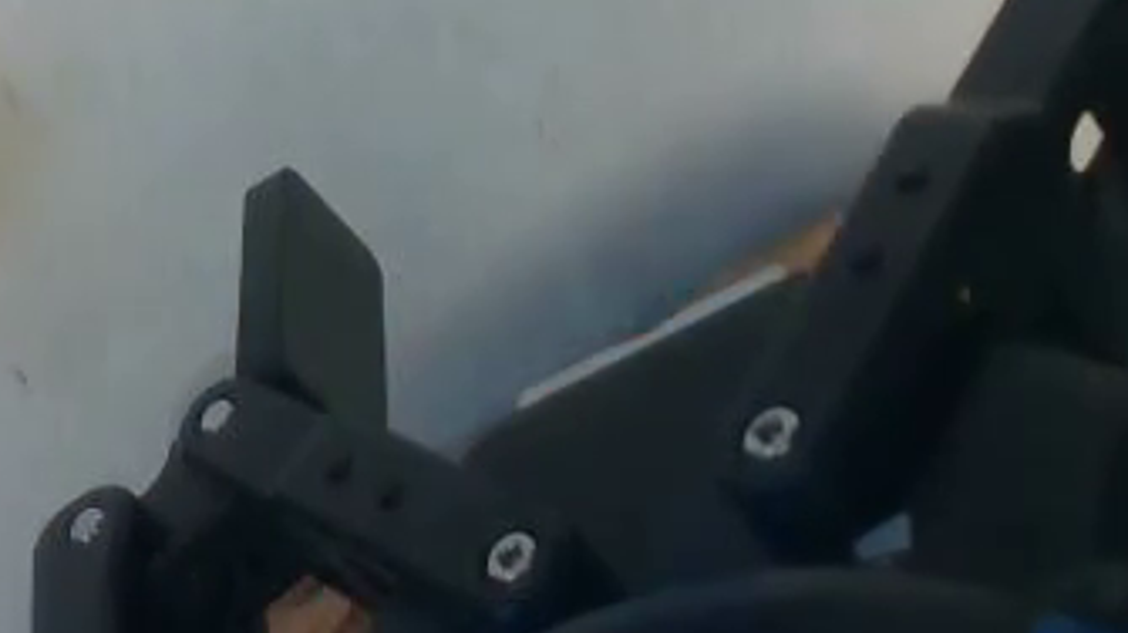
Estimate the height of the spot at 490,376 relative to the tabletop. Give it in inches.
It's 0.0 inches up.
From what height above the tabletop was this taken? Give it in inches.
The camera is at 13.5 inches.
